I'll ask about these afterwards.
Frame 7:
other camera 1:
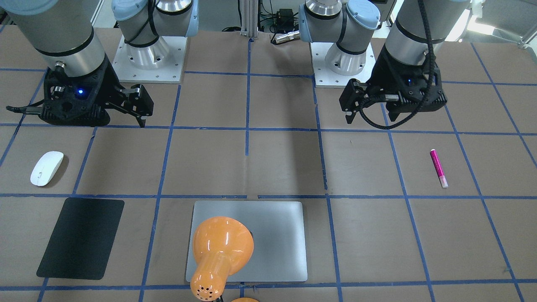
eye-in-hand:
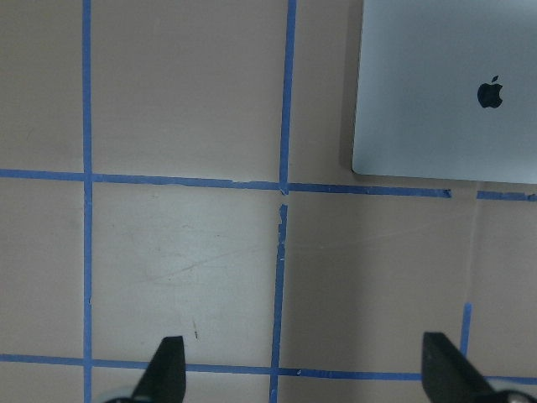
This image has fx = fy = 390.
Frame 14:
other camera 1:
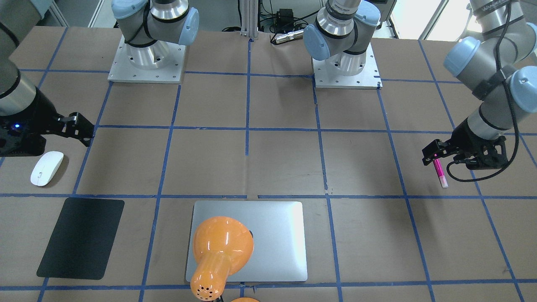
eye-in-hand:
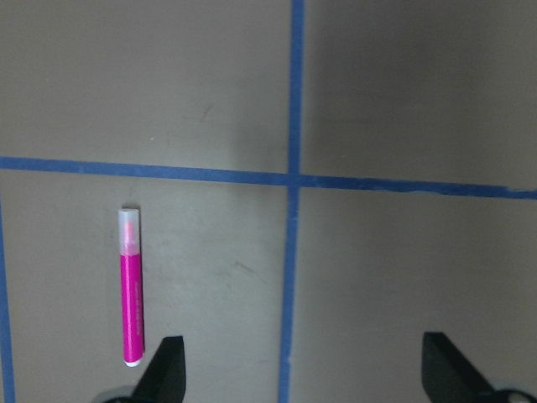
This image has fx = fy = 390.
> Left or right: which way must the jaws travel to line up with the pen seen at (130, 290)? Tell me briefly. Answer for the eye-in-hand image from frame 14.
The answer is left.
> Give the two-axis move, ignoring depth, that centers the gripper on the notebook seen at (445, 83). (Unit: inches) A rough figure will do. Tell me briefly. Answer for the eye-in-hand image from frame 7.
Correction is 7 inches to the right and 6 inches up.
